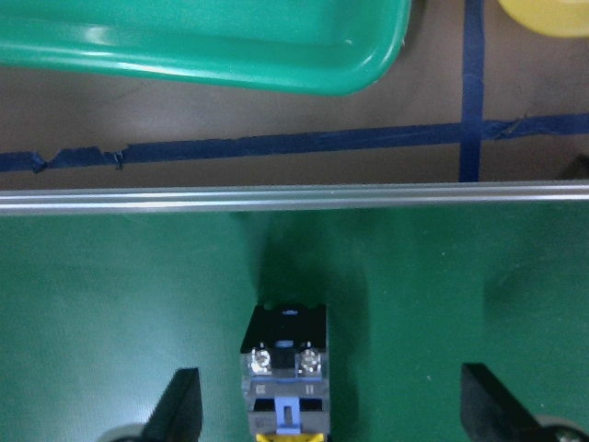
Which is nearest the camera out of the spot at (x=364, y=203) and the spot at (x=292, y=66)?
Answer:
the spot at (x=364, y=203)
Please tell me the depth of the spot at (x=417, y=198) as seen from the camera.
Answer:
153 mm
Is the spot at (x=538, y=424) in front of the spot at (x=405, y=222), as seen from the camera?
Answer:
yes
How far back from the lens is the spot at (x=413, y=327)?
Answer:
168 mm
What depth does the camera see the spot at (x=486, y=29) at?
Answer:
195 mm
